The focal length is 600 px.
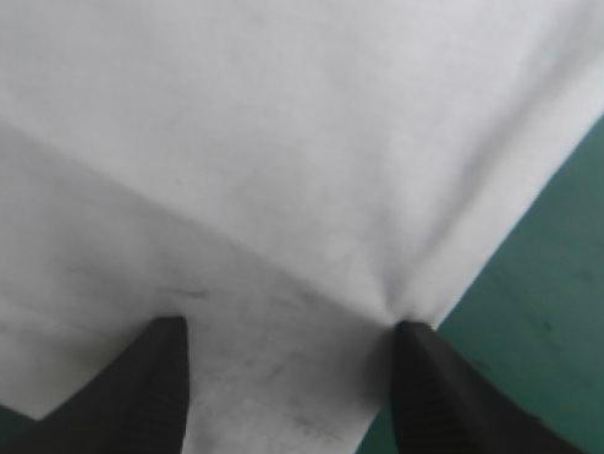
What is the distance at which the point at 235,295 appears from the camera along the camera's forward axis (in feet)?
0.369

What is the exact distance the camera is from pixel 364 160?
100 millimetres

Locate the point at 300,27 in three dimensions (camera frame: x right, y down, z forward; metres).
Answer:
(0.000, -0.030, 0.090)

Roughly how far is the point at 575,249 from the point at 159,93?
7.6cm

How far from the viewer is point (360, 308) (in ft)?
0.376

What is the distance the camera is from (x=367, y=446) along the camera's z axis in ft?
0.434

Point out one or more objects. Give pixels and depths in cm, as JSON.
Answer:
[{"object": "T-shirt", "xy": [261, 125], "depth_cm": 9.7}]

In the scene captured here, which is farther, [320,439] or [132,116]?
[320,439]

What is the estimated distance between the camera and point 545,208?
0.342ft

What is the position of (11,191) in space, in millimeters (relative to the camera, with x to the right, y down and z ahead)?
(-49, -6, 100)

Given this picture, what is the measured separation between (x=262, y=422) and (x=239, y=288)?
0.034 meters

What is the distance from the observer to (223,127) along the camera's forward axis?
3.81 inches

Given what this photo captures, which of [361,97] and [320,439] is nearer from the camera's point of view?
[361,97]

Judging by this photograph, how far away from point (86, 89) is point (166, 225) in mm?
26

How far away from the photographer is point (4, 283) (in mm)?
109

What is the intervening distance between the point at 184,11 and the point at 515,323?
8.1 cm

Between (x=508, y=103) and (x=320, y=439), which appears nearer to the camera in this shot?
(x=508, y=103)

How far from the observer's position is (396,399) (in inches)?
4.68
